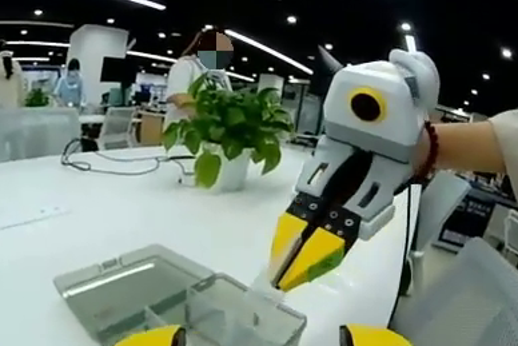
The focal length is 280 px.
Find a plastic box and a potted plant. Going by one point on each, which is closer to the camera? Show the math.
Plastic box: pixel (243, 333), depth ≈ 23.5 cm
Potted plant: pixel (236, 128), depth ≈ 70.3 cm
Comparison: 23.5 < 70.3
Closer: plastic box
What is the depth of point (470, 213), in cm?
243.8
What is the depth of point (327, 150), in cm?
22.4
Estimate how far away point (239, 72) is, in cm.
545.0
